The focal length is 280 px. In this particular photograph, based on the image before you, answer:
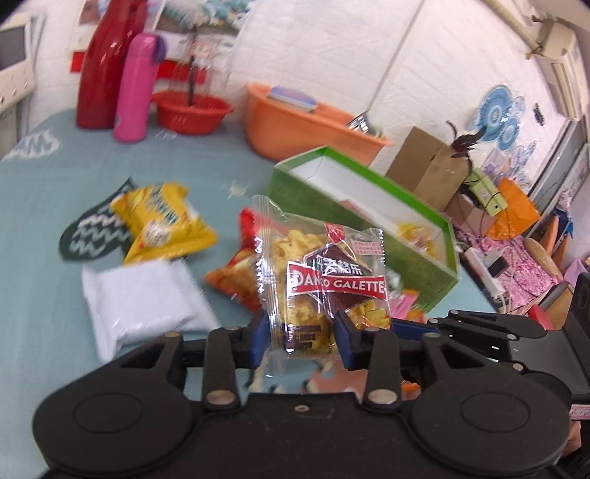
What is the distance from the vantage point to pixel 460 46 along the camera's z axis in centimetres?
63.0

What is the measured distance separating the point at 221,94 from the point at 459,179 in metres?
0.853

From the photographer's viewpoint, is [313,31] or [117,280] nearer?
[117,280]

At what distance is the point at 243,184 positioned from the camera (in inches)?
15.87

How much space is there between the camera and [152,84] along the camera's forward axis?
340 mm

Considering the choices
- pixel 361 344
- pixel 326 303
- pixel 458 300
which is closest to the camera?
pixel 361 344

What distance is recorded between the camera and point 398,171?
904mm

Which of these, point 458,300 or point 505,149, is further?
point 505,149

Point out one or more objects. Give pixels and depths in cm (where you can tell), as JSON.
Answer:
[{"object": "blue tablecloth", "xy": [48, 206]}, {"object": "clear galette packet", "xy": [321, 280]}, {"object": "white packet", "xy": [144, 302], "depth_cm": 16.9}, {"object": "yellow snack bag", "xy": [162, 225], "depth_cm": 21.0}, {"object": "open green box", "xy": [354, 206]}]

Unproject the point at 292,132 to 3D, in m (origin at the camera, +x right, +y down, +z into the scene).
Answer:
(-0.018, -0.216, 0.460)

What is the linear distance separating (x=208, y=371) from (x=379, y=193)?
0.476 m

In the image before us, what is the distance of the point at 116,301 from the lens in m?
0.158

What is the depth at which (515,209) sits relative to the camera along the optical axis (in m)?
1.034

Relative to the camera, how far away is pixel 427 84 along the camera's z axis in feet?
2.362

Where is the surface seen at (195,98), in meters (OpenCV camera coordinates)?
(-0.232, -0.333, 0.495)

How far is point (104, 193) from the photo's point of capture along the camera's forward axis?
270 mm

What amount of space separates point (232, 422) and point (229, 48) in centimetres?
65.9

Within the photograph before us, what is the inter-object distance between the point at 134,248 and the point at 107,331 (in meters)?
0.082
